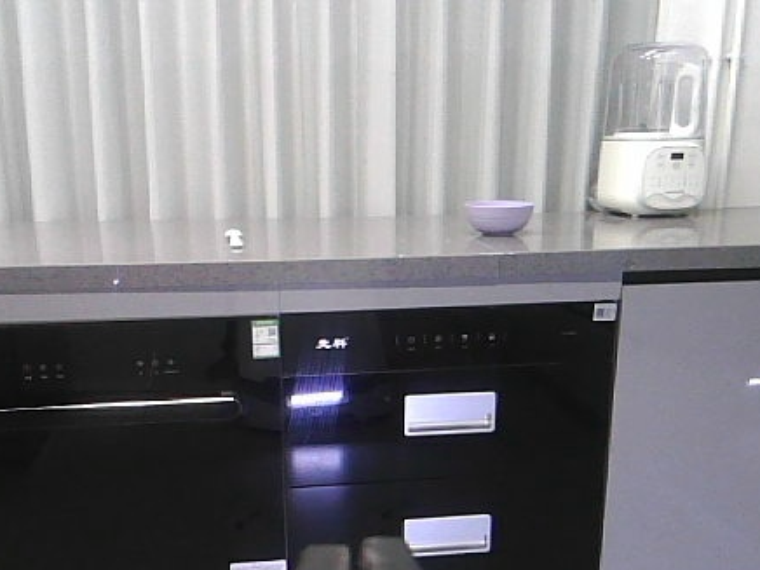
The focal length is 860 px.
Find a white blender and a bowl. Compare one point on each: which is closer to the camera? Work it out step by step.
White blender: at (652, 147), depth ≈ 182.1 cm
Bowl: at (490, 217), depth ≈ 164.5 cm
Depths: 164.5 < 182.1
Answer: bowl
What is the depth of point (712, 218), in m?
1.832
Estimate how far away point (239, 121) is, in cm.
201.9
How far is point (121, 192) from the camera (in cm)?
202.6
